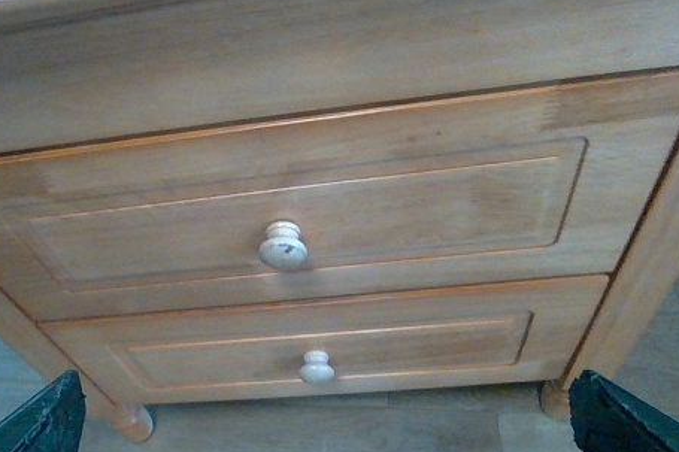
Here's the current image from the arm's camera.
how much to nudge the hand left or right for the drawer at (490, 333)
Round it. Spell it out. fourteen centimetres to the right
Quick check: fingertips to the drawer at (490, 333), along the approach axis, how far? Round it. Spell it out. twenty-four centimetres
